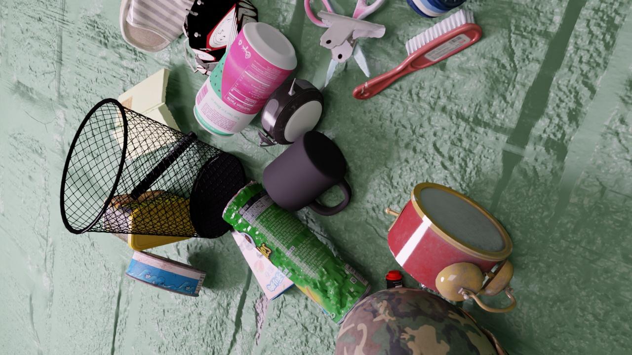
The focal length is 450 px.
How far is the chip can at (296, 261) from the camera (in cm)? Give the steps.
Edges: (235, 195), (354, 304)
Actual span across the line of sight: about 22.4 cm
Apparent span = sqrt((354 - 235)^2 + (304 - 195)^2) = 161 px
Distance = focal length * actual span / apparent span = 450 * 22.4 / 161 = 62.6 cm
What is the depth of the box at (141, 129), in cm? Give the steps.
Edges: (166, 69), (130, 159)
Actual span across the line of sight: about 18.2 cm
Apparent span = sqrt((166 - 130)^2 + (159 - 69)^2) = 97 px
Distance = focal length * actual span / apparent span = 450 * 18.2 / 97 = 84.4 cm
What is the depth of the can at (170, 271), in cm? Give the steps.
Edges: (130, 263), (202, 284)
Actual span across the line of sight: about 13.0 cm
Apparent span = sqrt((202 - 130)^2 + (284 - 263)^2) = 75 px
Distance = focal length * actual span / apparent span = 450 * 13.0 / 75 = 78.0 cm
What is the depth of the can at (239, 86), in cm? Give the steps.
Edges: (280, 31), (207, 131)
Actual span across the line of sight: about 18.0 cm
Apparent span = sqrt((280 - 207)^2 + (131 - 31)^2) = 124 px
Distance = focal length * actual span / apparent span = 450 * 18.0 / 124 = 65.3 cm
